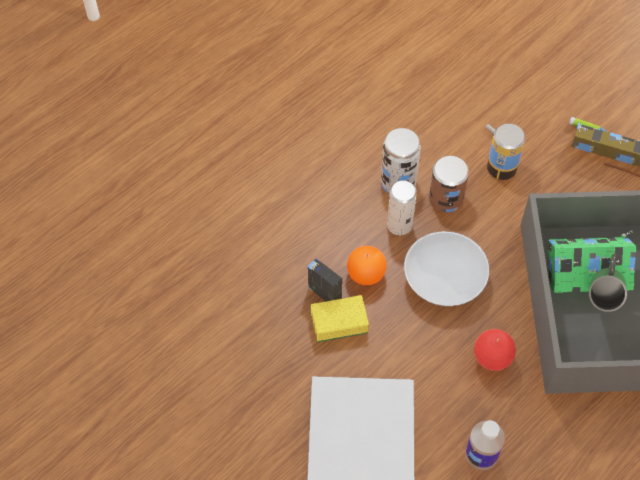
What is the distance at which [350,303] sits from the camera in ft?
7.007

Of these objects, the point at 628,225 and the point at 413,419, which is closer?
the point at 413,419

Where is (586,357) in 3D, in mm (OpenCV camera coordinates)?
(520, 229, 2113)

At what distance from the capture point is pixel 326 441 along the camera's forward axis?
200.8 cm

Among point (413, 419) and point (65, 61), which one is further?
point (65, 61)

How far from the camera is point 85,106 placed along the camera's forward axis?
2.439 meters

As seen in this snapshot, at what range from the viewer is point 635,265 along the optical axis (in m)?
2.217

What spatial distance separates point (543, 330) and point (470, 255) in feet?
0.758

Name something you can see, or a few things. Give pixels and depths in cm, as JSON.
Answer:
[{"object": "can", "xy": [401, 207], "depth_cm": 216.3}, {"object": "sponge", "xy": [339, 318], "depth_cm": 211.9}]

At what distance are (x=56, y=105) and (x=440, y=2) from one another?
0.934 m

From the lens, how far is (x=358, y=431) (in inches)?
79.44

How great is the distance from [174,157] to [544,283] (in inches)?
33.34

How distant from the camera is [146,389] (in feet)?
6.850

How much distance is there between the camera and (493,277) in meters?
2.208

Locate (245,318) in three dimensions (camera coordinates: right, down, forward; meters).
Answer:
(-0.149, 0.157, 2.164)

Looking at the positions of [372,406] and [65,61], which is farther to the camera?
[65,61]

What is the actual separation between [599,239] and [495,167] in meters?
0.275

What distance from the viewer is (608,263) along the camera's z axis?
212.5cm
